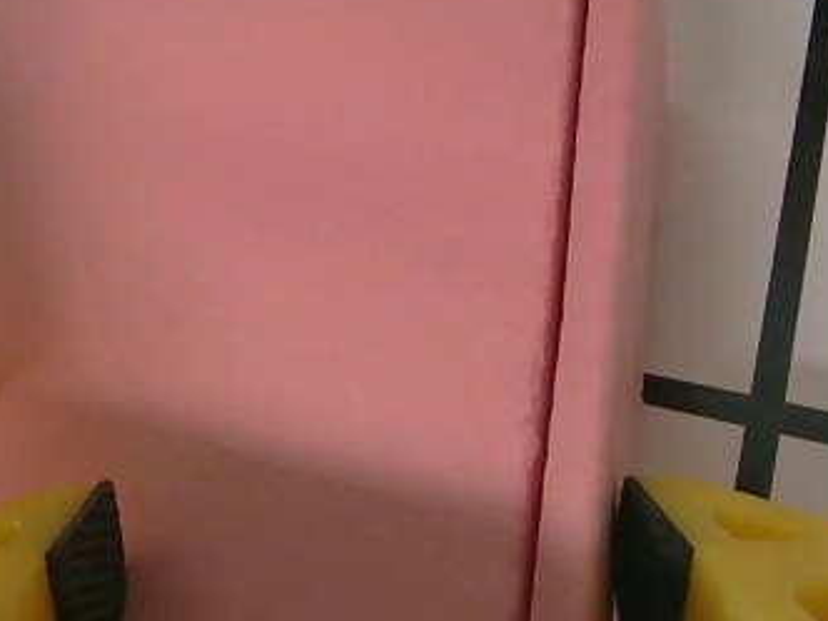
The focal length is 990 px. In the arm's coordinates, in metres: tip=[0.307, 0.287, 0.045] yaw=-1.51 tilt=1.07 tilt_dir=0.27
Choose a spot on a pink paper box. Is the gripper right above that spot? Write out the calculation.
Pink paper box: at (258, 225)
Going straight down, the gripper lands at: (365, 536)
Gap right in the image ~ -0.009 m
Gap up in the image ~ 0.032 m
Image right, in the arm's axes = (cos(yaw), sin(yaw)) = (cos(-1.51), sin(-1.51)) = (0.061, -0.998)
Image up, in the arm's axes = (-sin(yaw), cos(yaw)) = (0.998, 0.061)
Move = gap right * image right + gap up * image up = -0.009 * (0.061, -0.998) + 0.032 * (0.998, 0.061) = (0.031, 0.011) m
Goal = tip + move = (0.307, 0.287) + (0.031, 0.011) = (0.338, 0.298) m
Distance to move = sqrt(0.031**2 + 0.011**2) = 0.033 m
Lined up (within 0.02 m)? 0.033 >= 0.02, so no
